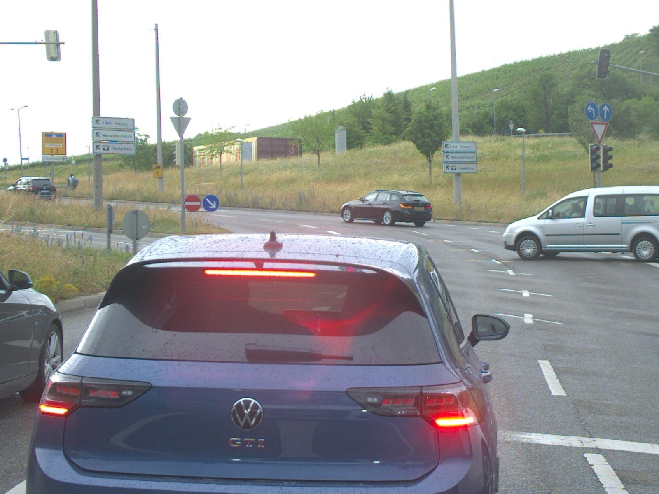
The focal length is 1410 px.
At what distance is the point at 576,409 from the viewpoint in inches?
467

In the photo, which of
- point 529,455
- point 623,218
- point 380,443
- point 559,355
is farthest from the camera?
point 623,218

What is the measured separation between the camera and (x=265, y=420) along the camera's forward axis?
15.3 feet

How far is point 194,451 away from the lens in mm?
4706

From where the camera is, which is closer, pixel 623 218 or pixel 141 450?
pixel 141 450

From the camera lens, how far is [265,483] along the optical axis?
4641mm

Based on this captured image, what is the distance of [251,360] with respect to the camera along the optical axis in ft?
15.5

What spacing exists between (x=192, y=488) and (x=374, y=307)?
907 mm

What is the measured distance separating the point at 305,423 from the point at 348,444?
159 mm

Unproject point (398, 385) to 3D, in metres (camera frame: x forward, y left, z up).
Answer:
(4.74, -0.23, -0.46)

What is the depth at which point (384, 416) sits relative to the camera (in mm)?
4731

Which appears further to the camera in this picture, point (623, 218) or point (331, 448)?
point (623, 218)

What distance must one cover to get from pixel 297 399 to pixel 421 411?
1.36 ft

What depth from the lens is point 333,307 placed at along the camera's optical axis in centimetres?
497

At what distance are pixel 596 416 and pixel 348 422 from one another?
7253mm

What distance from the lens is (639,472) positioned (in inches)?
351

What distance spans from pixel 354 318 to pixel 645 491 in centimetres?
384

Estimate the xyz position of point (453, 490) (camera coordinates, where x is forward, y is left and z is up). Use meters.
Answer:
(4.69, -0.41, -0.80)

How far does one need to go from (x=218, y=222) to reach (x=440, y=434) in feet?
160

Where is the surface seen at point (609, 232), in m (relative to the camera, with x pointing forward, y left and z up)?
(34.35, -6.82, 0.35)

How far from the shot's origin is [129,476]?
4740 millimetres

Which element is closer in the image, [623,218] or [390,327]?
[390,327]

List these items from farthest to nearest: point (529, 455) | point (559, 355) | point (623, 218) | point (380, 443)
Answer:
point (623, 218) > point (559, 355) > point (529, 455) > point (380, 443)
